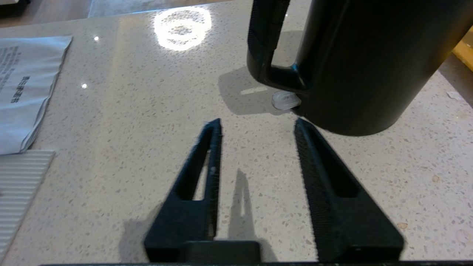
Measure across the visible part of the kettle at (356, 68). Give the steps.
Real size ≈ 15.9 cm
Endpoints: (247, 68), (438, 68)
Apparent size = 438 - 247 = 191 px
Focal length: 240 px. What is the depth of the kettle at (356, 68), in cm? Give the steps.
Depth = focal length × real size / apparent size = 240 × 15.9 / 191 = 20.0 cm
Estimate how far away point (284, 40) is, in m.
0.349
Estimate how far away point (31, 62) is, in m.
0.336
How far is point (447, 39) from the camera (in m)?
0.170
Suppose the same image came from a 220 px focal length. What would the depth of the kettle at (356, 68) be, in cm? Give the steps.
Depth = focal length × real size / apparent size = 220 × 15.9 / 191 = 18.3 cm
